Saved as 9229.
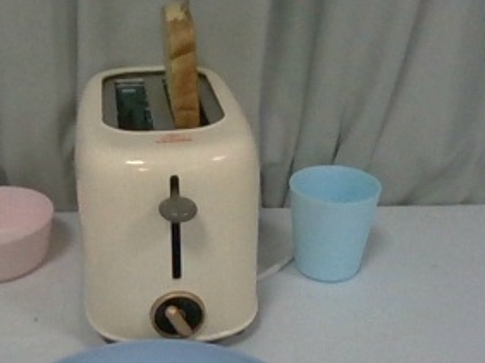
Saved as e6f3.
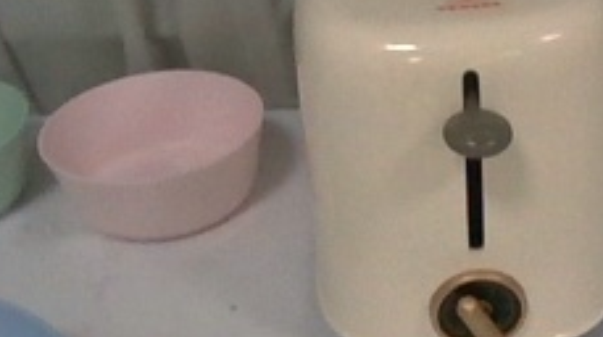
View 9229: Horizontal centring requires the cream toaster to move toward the right.
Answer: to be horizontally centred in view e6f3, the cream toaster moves left.
